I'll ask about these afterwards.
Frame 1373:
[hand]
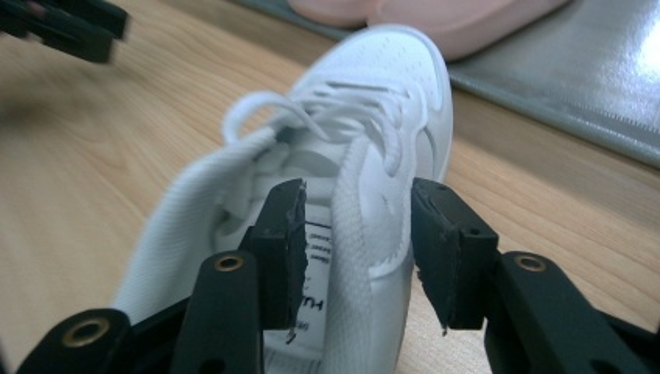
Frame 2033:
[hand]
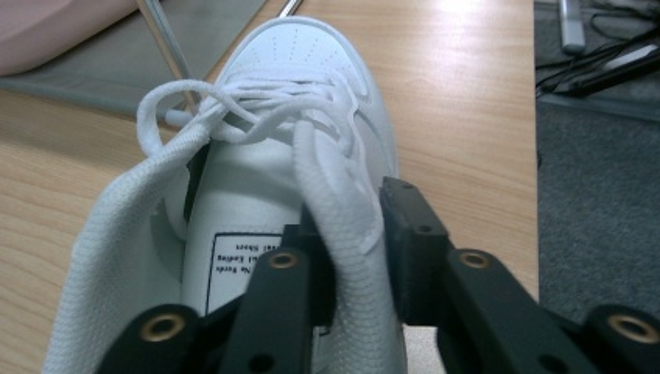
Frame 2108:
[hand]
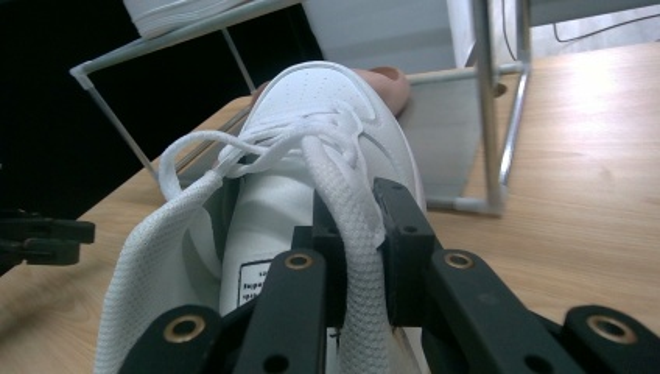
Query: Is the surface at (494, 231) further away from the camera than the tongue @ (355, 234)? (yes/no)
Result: Yes.
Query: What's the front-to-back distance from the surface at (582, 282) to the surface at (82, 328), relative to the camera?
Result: 12.4 cm.
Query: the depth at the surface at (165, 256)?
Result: 9.0 cm.
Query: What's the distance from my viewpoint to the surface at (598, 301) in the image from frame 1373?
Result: 15.6 cm.
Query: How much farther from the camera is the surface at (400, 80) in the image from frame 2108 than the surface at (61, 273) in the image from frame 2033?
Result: 26.7 cm.
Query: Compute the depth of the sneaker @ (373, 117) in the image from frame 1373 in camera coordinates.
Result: 13.1 cm.
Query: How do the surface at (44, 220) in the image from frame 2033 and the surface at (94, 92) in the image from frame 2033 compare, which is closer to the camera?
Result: The surface at (44, 220) in the image from frame 2033.
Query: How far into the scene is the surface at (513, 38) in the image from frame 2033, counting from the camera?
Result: 27.3 cm.
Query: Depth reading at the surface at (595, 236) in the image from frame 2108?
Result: 22.3 cm.
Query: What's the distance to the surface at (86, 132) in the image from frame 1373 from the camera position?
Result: 26.0 cm.
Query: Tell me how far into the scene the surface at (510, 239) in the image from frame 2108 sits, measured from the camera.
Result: 24.4 cm.
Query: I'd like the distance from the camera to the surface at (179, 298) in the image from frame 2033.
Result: 9.6 cm.
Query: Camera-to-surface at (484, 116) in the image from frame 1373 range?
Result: 23.1 cm.
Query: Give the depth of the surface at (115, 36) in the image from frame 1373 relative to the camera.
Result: 26.5 cm.
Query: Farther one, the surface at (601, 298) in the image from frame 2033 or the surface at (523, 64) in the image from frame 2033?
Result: The surface at (601, 298) in the image from frame 2033.
